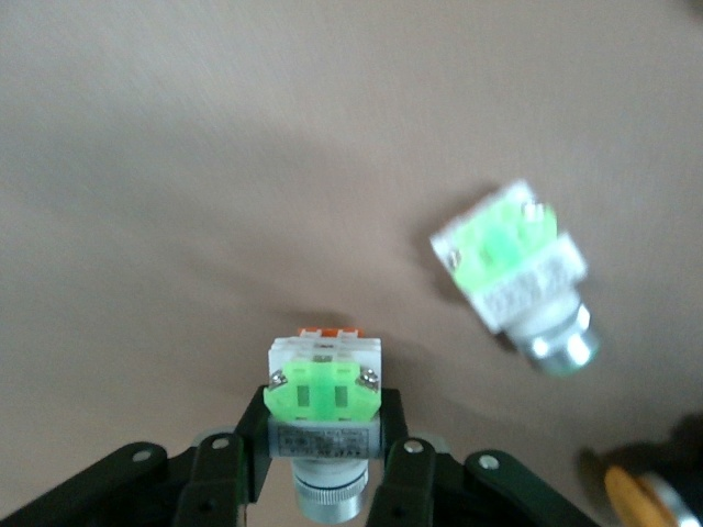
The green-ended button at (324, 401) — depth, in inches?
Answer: 5.2
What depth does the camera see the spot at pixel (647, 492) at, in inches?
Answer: 6.1
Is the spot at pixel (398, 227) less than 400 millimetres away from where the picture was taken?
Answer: yes
